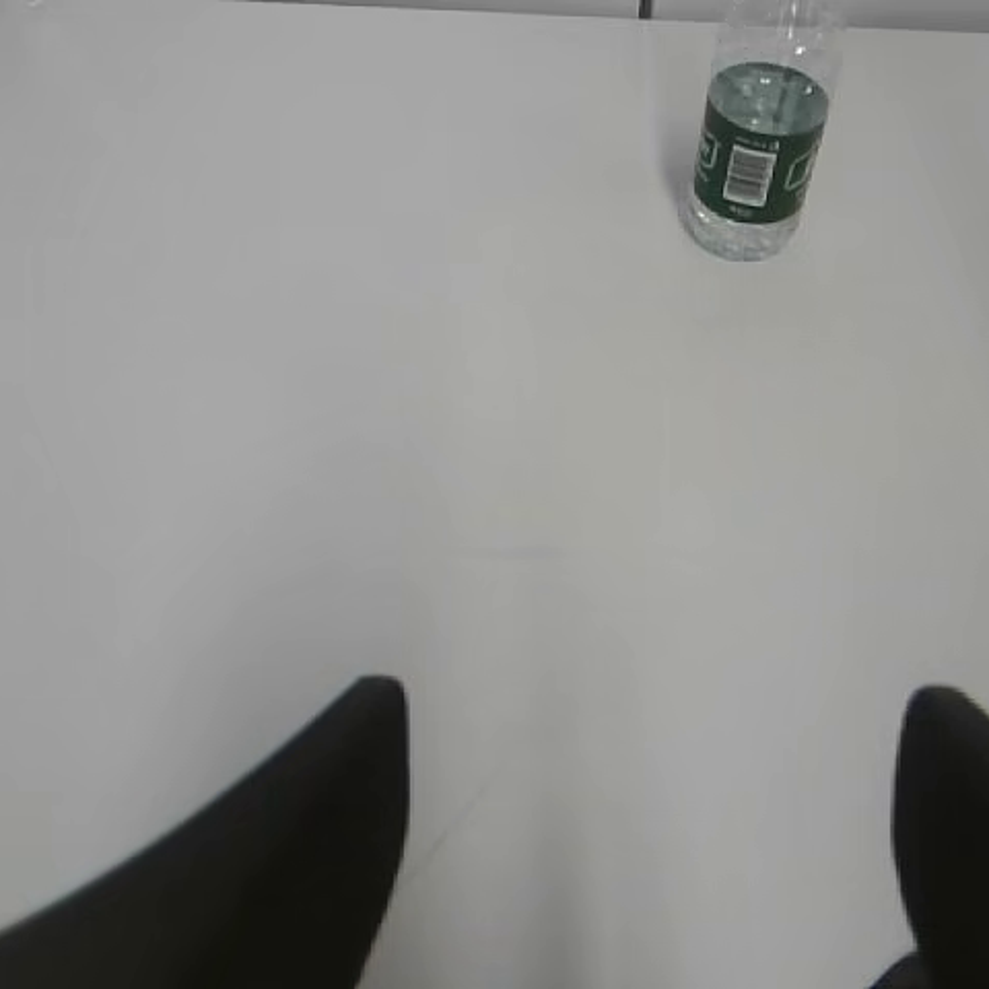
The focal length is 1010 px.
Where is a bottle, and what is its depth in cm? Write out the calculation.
Location: (779, 52)
Edges: (706, 112), (818, 138)
Apparent size = √((818 - 706)² + (138 - 112)²) = 115 px
Physical size ≈ 5.5 cm
Depth = focal length · physical size / apparent size = 1010 · 5.5 / 115 = 48.3 cm
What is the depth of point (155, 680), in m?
0.36
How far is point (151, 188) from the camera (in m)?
0.55
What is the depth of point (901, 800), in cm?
11.8
